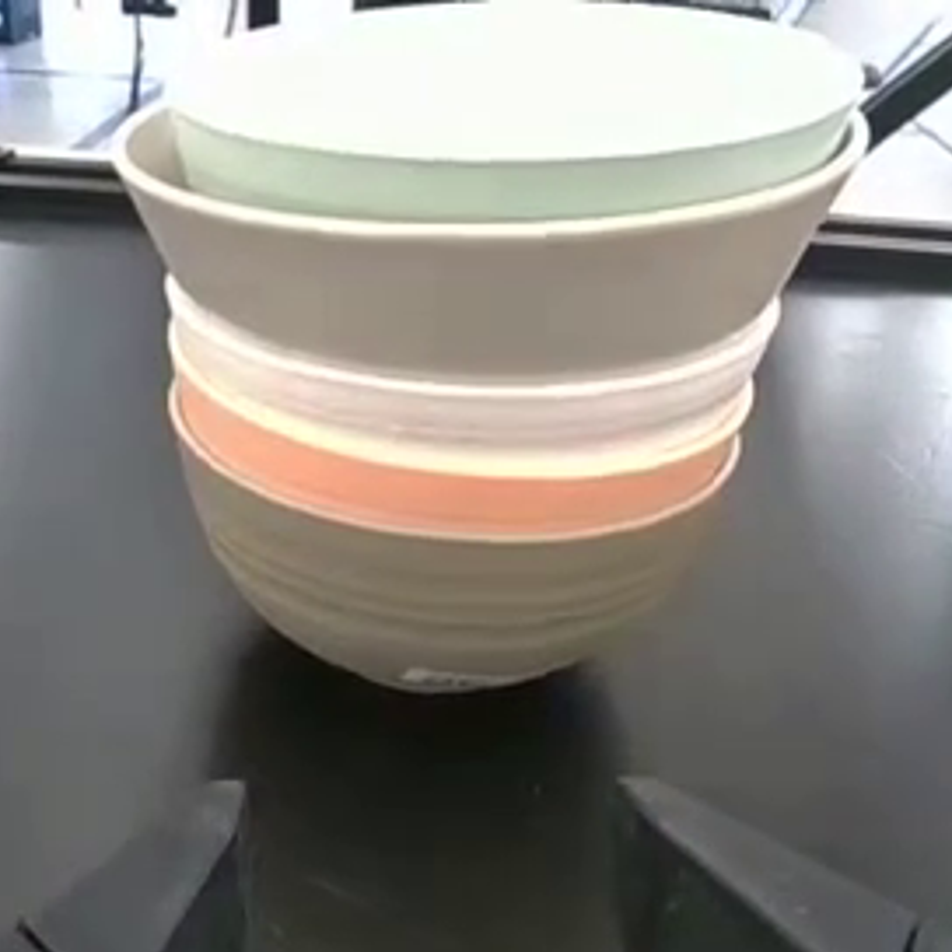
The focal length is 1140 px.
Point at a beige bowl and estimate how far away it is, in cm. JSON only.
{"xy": [558, 299], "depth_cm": 21.0}
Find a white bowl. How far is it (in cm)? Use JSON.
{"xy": [435, 110], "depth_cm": 29.7}
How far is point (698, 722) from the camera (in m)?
0.321
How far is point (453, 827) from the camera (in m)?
0.283
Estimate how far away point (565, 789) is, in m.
0.296
